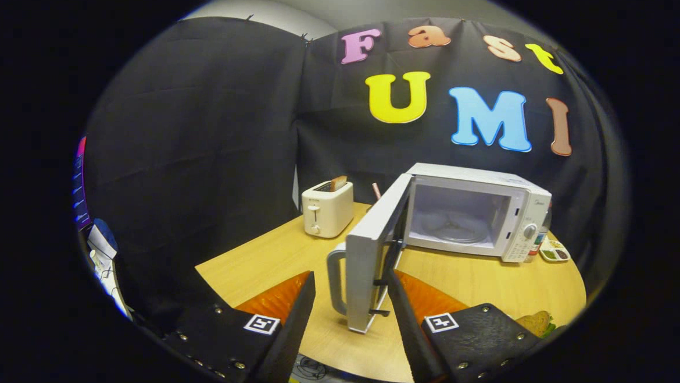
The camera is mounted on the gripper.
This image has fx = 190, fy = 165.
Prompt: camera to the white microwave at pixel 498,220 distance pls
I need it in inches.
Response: 15 in.

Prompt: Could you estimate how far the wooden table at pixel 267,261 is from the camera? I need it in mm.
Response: 489 mm.

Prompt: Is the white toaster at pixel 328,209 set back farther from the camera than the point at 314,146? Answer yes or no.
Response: No.

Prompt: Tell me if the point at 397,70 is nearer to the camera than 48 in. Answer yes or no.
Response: Yes.

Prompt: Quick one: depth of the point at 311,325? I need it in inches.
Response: 11 in.

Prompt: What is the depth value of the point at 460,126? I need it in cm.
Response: 64 cm.

